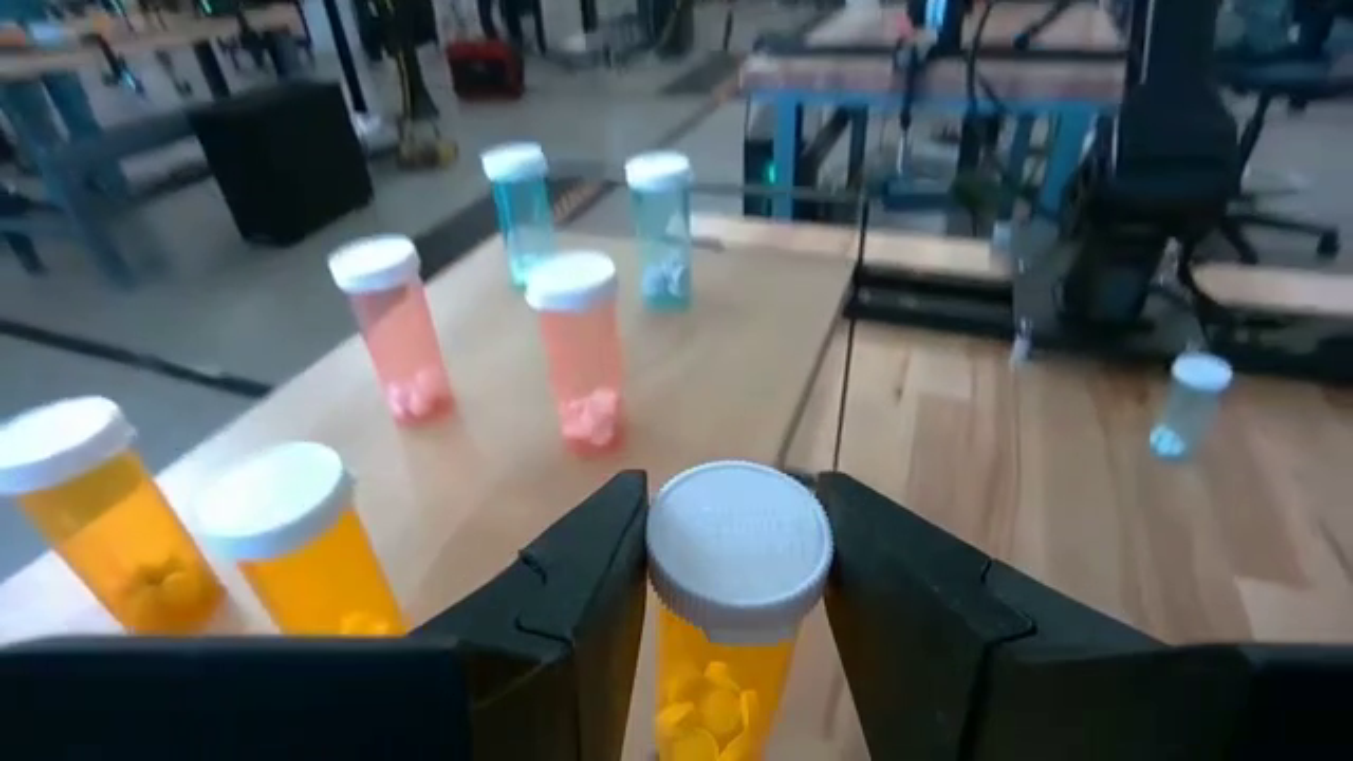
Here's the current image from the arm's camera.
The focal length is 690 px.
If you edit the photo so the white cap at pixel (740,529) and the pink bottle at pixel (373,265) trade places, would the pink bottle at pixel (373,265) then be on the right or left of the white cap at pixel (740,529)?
right
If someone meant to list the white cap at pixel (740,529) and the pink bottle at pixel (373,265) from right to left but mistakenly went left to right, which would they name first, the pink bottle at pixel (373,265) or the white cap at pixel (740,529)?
the pink bottle
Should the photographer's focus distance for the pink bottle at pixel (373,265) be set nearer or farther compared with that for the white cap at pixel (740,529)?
farther
